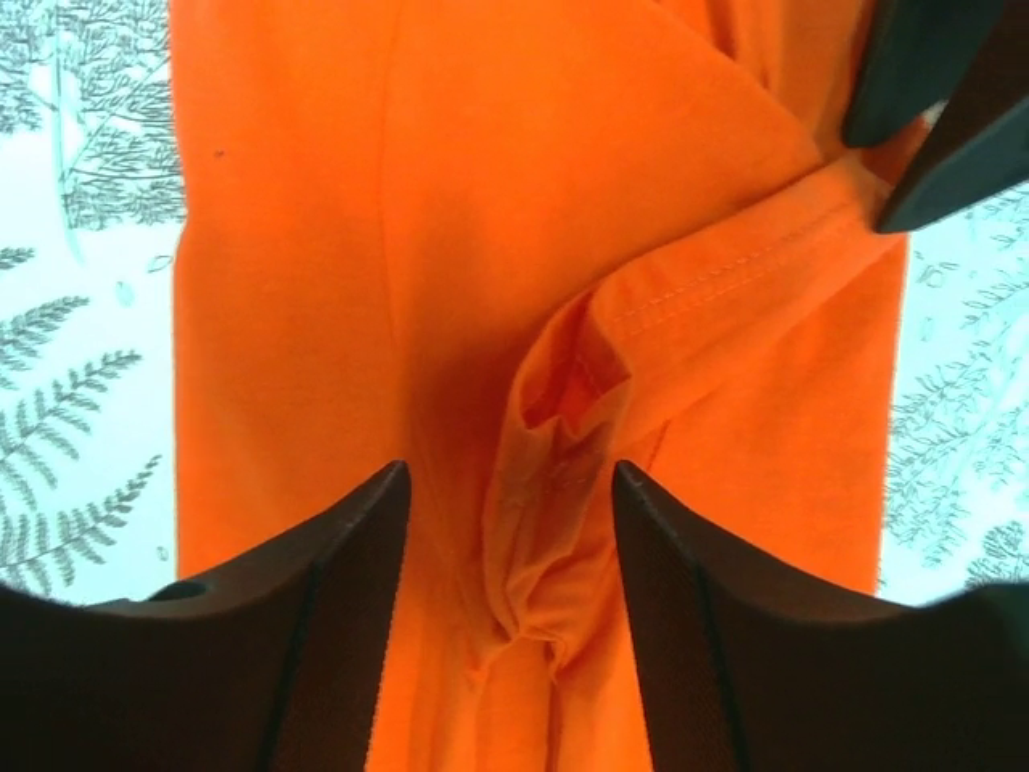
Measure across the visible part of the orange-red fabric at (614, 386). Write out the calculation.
Real span ≈ 21.2 cm
Edge pixels: (176, 386), (889, 386)
Span in the image = 889 - 176 = 713 px
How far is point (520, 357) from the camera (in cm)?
17.2
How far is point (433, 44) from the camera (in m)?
0.161
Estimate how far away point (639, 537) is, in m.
0.119
